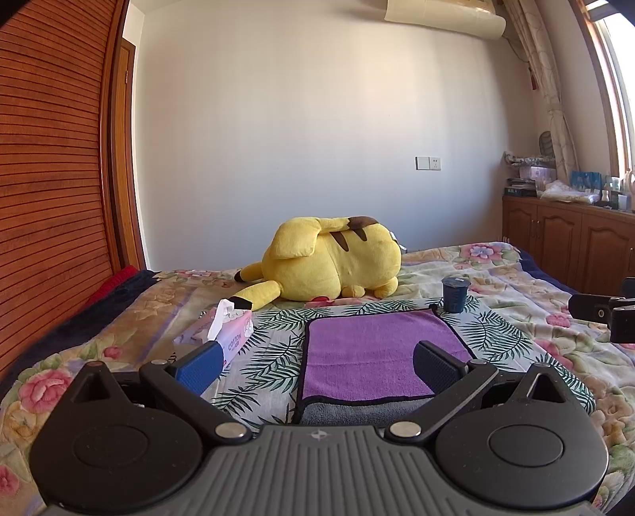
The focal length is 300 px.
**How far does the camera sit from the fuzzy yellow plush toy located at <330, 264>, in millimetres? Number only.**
780

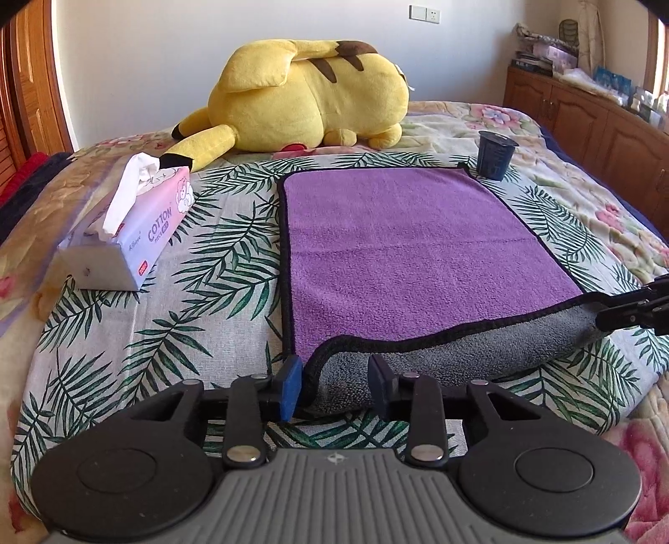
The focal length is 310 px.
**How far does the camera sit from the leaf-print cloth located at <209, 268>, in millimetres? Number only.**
261

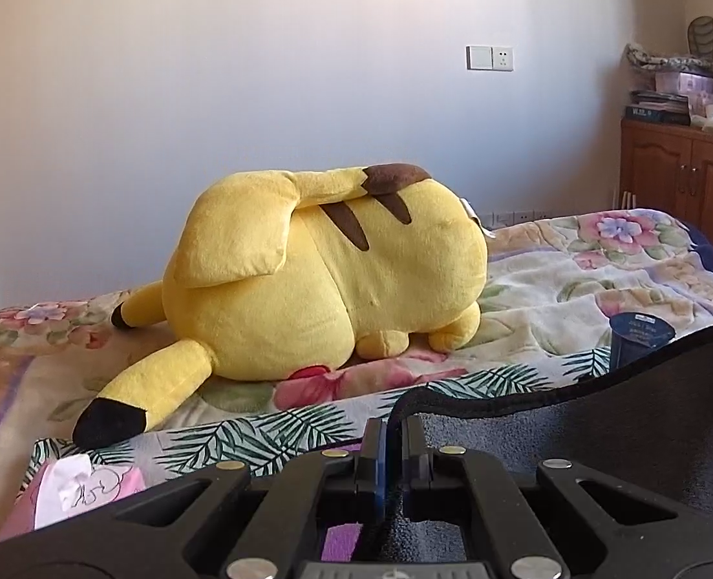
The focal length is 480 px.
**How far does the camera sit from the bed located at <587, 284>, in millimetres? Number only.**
698

